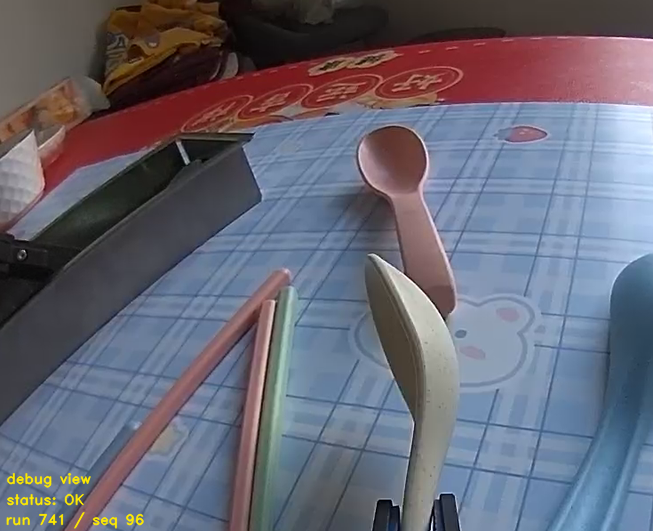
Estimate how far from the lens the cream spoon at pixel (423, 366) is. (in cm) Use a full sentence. In camera coordinates, the cream spoon at pixel (423, 366) has a depth of 12.1 cm.
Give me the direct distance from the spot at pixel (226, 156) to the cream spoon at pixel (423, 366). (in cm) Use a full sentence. A string stretched from the spot at pixel (226, 156) to the cream spoon at pixel (423, 366) would measure 21.0 cm.
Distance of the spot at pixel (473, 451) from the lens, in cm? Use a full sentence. The range from the camera to the spot at pixel (473, 451) is 14.5 cm.
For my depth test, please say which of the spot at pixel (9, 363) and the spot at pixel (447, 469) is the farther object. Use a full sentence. Of the spot at pixel (9, 363) and the spot at pixel (447, 469), the one sitting further away is the spot at pixel (9, 363).
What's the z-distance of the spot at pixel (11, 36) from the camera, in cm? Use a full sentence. By my estimate, the spot at pixel (11, 36) is 88.3 cm from the camera.
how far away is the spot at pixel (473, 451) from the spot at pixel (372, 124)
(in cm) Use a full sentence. Taking depth into account, the spot at pixel (372, 124) and the spot at pixel (473, 451) are 28.1 cm apart.
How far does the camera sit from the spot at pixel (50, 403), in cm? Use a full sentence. The camera is separated from the spot at pixel (50, 403) by 23.6 cm.
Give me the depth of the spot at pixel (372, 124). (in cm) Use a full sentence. From the viewpoint of this photo, the spot at pixel (372, 124) is 38.1 cm away.
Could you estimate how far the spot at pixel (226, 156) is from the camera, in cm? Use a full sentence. The distance from the camera to the spot at pixel (226, 156) comes out to 29.8 cm.
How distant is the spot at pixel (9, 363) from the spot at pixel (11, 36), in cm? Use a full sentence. Between the spot at pixel (11, 36) and the spot at pixel (9, 363), the distance is 94.7 cm.
